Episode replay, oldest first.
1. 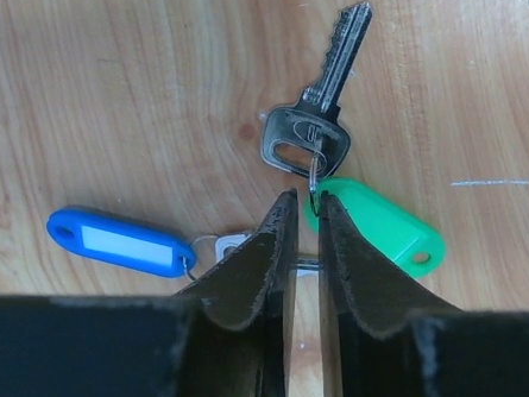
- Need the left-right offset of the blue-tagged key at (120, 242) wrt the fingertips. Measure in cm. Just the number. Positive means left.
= 6.0
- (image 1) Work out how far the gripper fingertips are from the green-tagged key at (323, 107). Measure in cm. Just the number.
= 2.8
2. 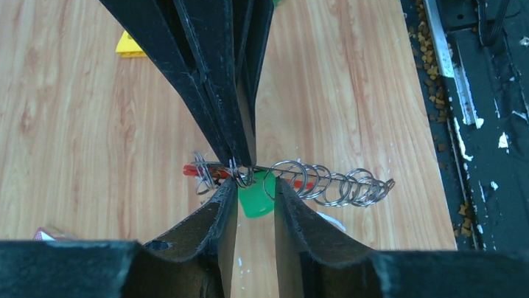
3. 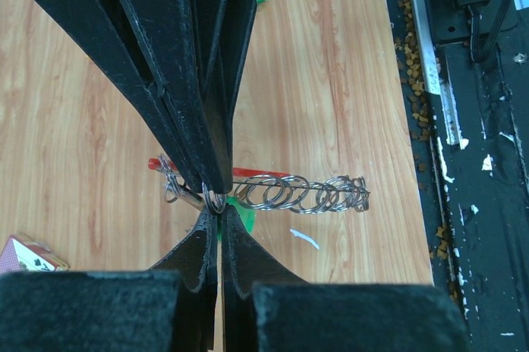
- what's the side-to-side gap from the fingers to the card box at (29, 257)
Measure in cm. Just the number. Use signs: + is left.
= 23.9
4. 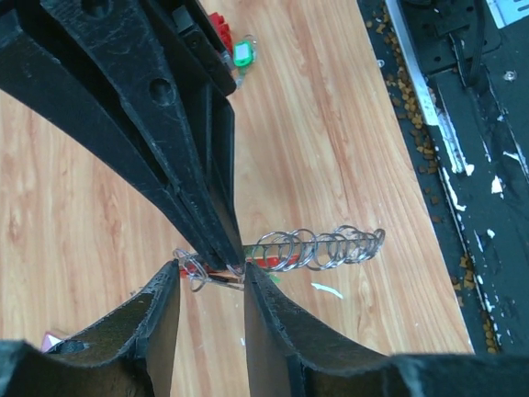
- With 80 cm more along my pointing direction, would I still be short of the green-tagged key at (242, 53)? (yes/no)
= no
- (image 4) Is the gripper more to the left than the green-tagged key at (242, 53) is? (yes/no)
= yes
